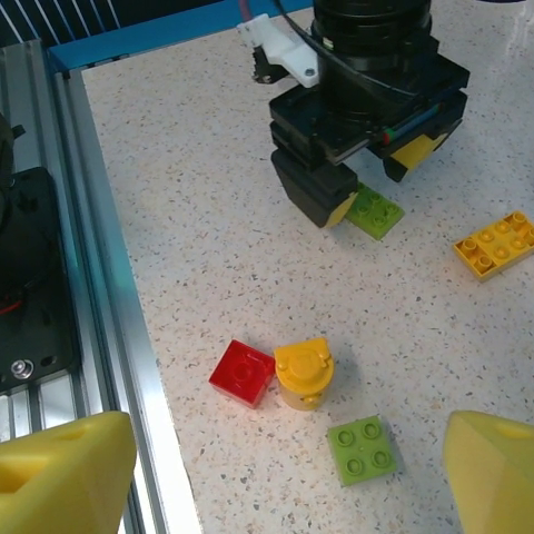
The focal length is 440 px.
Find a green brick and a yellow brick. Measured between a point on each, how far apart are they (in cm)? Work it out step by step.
Green brick: pixel (361, 447), depth: about 25.1 cm
Yellow brick: pixel (488, 250), depth: about 31.4 cm
Difference across the image: about 15.7 cm
Depth difference = 31.4 - 25.1 = 6.3 cm
Distance = sqrt(difference across the image^2 + depth difference^2) = sqrt(15.7^2 + 6.3^2) = 16.9 cm
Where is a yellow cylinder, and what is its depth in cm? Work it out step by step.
Location: (304, 364)
Edges: (279, 382), (333, 369)
Span in the image = sqrt((333 - 279)^2 + (382 - 369)^2) = 56 px
Real span: about 3.2 cm
Distance = focal length * real span / span in the image = 440 * 3.2 / 56 = 25.1 cm
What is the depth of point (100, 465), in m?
0.08
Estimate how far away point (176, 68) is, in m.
0.46
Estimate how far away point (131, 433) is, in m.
0.09
